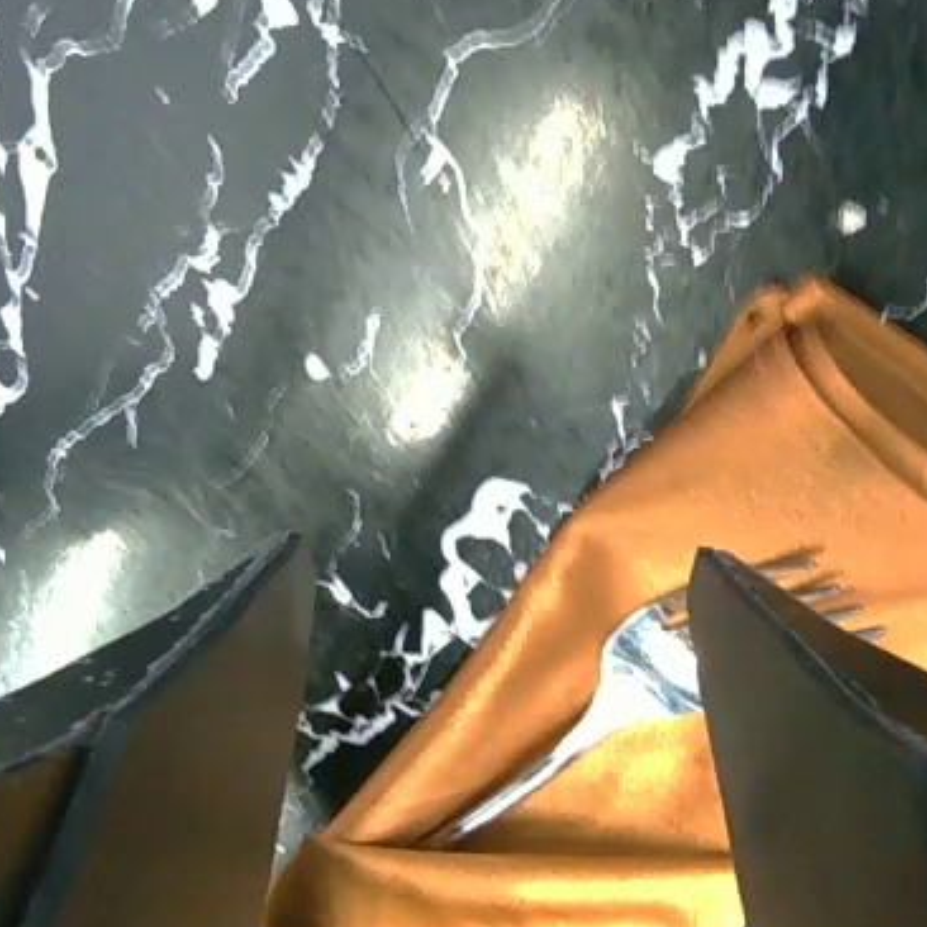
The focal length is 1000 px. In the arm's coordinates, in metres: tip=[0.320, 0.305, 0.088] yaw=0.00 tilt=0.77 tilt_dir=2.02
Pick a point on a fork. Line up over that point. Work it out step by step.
Fork: at (647, 662)
Spot straight below the gripper: (595, 487)
Gap right in the picture ~ 0.009 m
Gap up in the picture ~ -0.040 m
Picture right, in the arm's axes = (cos(yaw), sin(yaw)) = (cos(0.00), sin(0.00)) = (1.000, 0.000)
Picture up, in the arm's axes = (-sin(yaw), cos(yaw)) = (0.000, 1.000)
Move = gap right * picture right + gap up * picture up = 0.009 * (1.000, 0.000) + (-0.040) * (0.000, 1.000) = (0.009, -0.040) m
Goal = tip + move = (0.320, 0.305) + (0.009, -0.040) = (0.329, 0.265) m
Distance to move = sqrt(0.009**2 + (-0.040)**2) = 0.041 m
Lined up before the move (within 0.02 m)? 0.041 >= 0.02, so no
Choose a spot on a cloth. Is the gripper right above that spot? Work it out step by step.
Cloth: at (832, 439)
Spot straight below the gripper: (595, 487)
Gap right in the picture ~ 0.046 m
Gap up in the picture ~ 0.016 m
Picture right, in the arm's axes = (cos(yaw), sin(yaw)) = (cos(0.00), sin(0.00)) = (1.000, 0.000)
Picture up, in the arm's axes = (-sin(yaw), cos(yaw)) = (0.000, 1.000)
Move = gap right * picture right + gap up * picture up = 0.046 * (1.000, 0.000) + 0.016 * (0.000, 1.000) = (0.046, 0.016) m
Goal = tip + move = (0.320, 0.305) + (0.046, 0.016) = (0.366, 0.321) m
Distance to move = sqrt(0.046**2 + 0.016**2) = 0.049 m
Lined up (within 0.02 m)? 0.049 >= 0.02, so no
